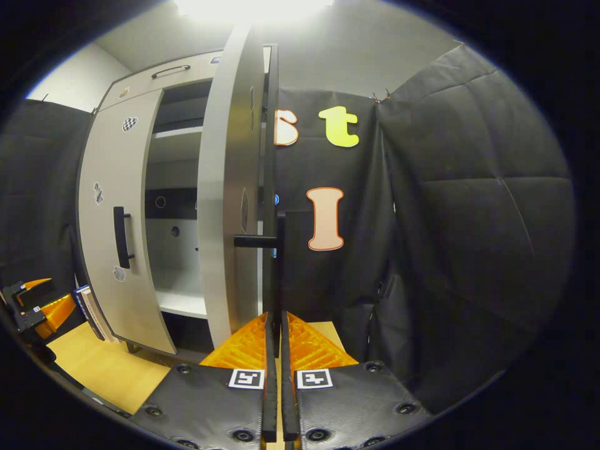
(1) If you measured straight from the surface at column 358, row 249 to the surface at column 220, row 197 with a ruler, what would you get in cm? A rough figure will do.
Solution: 93cm.
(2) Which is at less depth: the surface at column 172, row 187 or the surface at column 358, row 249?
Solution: The surface at column 172, row 187.
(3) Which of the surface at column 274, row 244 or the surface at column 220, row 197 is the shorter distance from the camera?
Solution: The surface at column 220, row 197.
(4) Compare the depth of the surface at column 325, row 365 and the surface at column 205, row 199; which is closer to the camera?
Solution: The surface at column 325, row 365.
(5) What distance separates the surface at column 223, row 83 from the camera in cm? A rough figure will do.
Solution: 8cm.
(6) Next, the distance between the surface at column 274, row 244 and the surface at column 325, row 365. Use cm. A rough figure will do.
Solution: 8cm.
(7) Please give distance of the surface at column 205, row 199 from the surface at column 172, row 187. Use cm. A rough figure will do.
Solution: 63cm.
